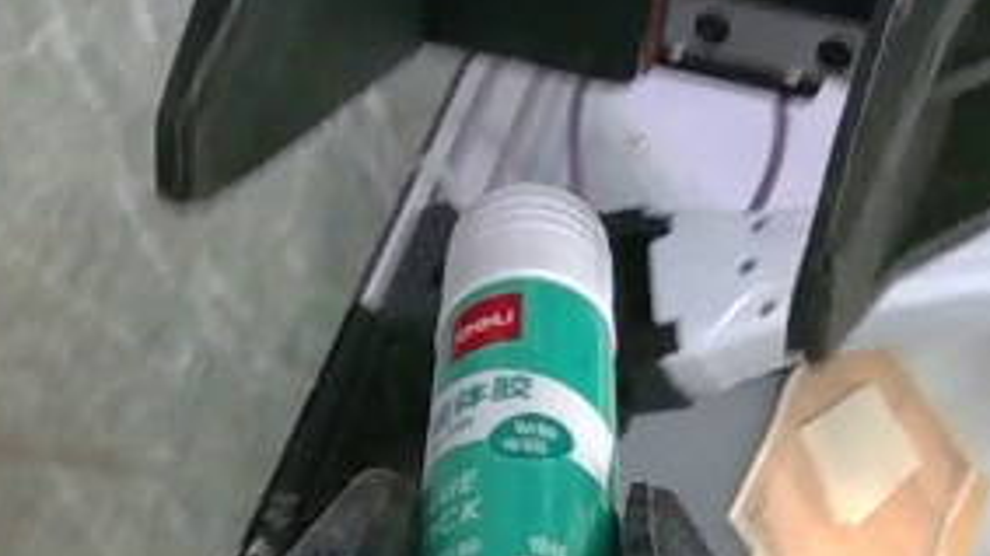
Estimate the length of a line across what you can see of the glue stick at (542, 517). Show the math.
Physical size ≈ 1.6 cm
Endpoints: (425, 517), (613, 517)
Size in the image = 613 - 425 = 188 px
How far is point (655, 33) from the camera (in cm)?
24.1
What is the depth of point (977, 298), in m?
0.56
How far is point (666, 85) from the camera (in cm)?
91.0
